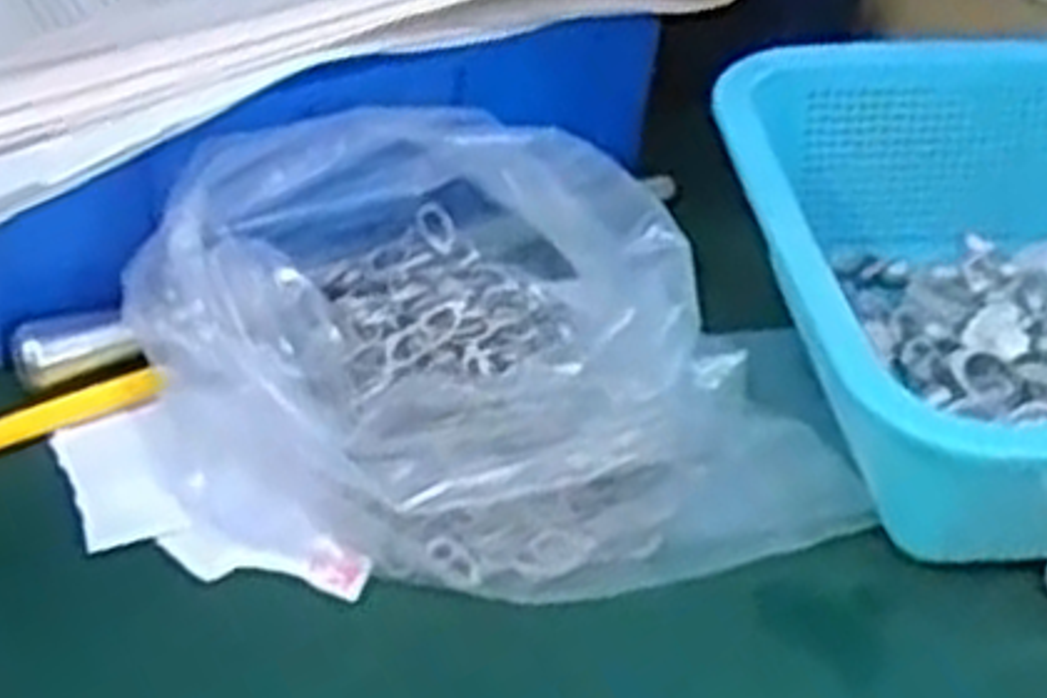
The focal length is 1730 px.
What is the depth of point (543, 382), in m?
0.465
